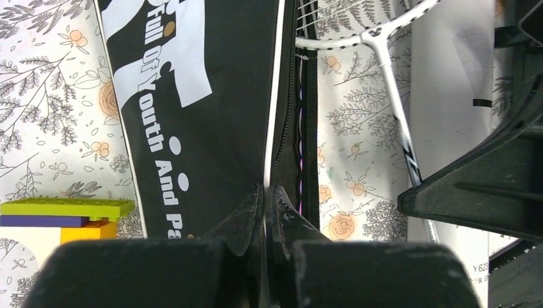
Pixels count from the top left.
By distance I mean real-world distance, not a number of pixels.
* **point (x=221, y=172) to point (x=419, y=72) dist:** 21 centimeters
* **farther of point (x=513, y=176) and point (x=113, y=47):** point (x=113, y=47)
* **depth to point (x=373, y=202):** 29 centimeters
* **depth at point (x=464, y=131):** 23 centimeters
